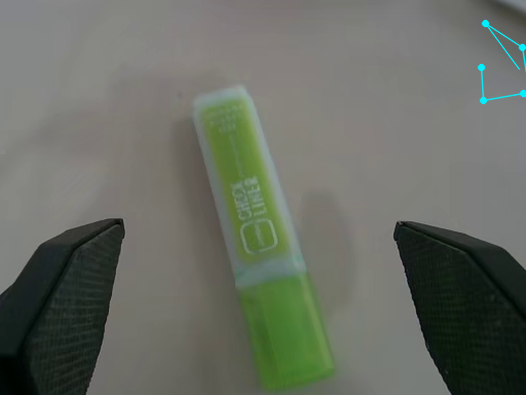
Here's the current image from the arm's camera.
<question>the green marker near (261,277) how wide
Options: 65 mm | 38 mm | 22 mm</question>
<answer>22 mm</answer>
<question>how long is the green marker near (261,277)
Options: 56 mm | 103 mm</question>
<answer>103 mm</answer>
